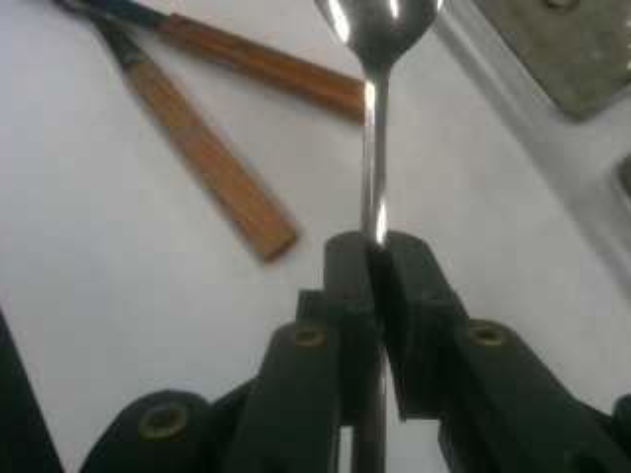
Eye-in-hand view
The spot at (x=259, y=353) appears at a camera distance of 162 millimetres.
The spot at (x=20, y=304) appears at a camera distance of 168 millimetres.
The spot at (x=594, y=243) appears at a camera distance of 168 millimetres.
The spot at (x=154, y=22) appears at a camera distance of 186 millimetres.
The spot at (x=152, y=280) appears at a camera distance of 169 millimetres.
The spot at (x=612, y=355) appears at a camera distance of 158 millimetres.
